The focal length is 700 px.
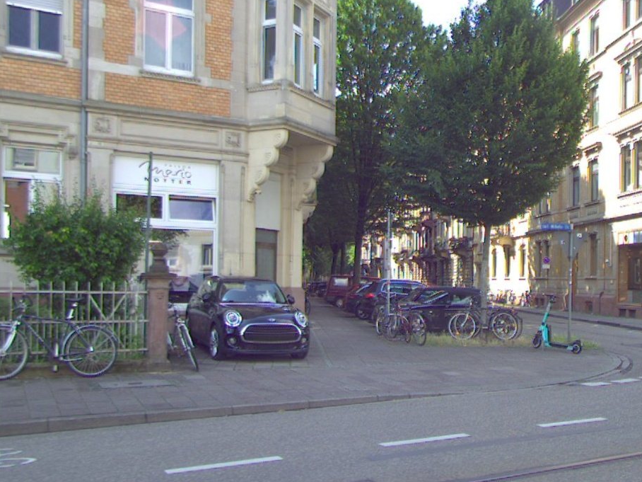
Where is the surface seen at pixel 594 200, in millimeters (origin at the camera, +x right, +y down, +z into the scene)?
(13620, -1932, 33570)

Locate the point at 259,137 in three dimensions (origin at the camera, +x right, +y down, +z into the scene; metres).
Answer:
(-1.48, -2.42, 17.43)

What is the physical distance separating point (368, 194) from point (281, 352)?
90.5ft

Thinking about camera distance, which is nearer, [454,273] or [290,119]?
[290,119]

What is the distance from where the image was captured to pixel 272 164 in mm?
19035

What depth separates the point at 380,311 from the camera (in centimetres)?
1856

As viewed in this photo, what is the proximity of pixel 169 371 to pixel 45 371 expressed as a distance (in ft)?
5.36

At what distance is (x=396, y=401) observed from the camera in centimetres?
861

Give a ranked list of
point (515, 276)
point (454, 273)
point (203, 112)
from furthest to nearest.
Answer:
point (454, 273) → point (515, 276) → point (203, 112)

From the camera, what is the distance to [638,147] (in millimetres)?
28900

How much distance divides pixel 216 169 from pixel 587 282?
23433 millimetres

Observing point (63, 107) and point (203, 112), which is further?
point (203, 112)

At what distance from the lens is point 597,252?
108 feet

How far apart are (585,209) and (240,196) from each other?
2302cm

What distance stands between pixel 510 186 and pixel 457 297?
10.0ft

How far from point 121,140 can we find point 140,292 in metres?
5.55

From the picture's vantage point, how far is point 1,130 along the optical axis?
15.6 meters

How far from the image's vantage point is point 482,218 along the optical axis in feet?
55.9

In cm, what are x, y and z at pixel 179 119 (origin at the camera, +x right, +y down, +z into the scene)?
(-328, -272, 1697)

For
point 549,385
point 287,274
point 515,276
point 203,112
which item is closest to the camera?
point 549,385

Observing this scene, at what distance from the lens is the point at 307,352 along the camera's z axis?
13.0 m

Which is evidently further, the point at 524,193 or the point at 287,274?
the point at 287,274

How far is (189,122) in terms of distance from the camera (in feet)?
56.0
